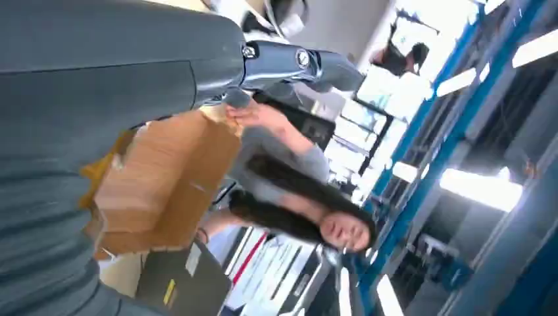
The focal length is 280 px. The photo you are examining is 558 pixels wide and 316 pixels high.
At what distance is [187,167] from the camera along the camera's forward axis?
1.524 feet

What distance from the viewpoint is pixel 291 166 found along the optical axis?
1.016 m

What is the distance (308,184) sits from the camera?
0.994m

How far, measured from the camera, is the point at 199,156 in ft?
1.512

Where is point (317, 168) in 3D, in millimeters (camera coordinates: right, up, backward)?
(117, -30, -985)

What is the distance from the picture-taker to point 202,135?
45.1 centimetres

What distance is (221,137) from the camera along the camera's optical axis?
44.9 cm

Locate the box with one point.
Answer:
(164, 178)

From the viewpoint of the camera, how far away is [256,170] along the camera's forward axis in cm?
101.9

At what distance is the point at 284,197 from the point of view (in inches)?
39.62
